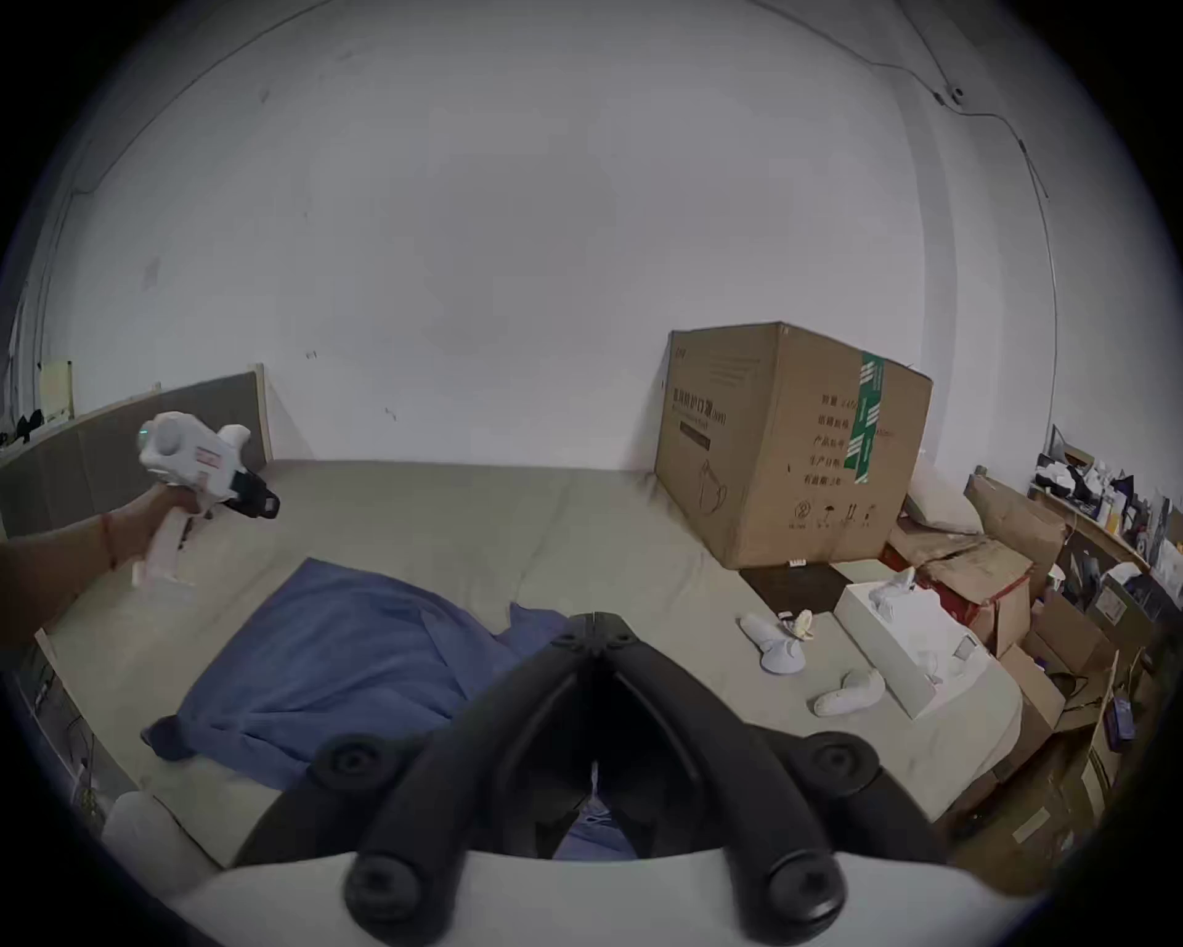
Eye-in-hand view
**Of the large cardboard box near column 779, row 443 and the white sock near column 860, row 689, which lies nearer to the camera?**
the white sock

